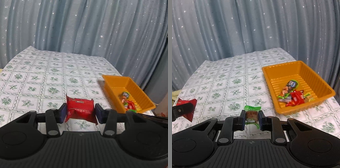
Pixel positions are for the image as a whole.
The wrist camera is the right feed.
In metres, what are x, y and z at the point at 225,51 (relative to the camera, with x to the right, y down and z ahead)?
(-0.307, -0.333, 0.924)

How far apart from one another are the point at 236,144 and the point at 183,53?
44.67 inches

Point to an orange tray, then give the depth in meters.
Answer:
[320, 82], 0.308 meters

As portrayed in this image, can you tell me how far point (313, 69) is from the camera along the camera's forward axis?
116.3 cm

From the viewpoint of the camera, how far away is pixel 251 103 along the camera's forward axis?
1.198ft

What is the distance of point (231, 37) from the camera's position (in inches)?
30.91

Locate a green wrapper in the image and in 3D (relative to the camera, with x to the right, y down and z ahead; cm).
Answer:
(252,115), at (-0.5, 4.2, 12.7)

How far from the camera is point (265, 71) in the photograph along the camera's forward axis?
0.426 meters

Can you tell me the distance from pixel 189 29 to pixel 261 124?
1.049 metres

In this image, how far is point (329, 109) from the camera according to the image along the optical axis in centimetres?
26.6

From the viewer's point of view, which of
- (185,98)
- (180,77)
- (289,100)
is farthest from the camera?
(180,77)

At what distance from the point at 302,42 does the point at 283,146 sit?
1.070 metres

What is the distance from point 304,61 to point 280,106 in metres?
0.858

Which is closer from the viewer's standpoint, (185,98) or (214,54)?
(185,98)

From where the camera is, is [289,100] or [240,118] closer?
[240,118]

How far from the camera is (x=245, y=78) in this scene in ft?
1.679

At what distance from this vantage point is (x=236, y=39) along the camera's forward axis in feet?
2.619

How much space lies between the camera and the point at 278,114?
0.990 ft

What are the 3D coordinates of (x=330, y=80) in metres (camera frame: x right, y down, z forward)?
(1.136, -0.077, 1.154)
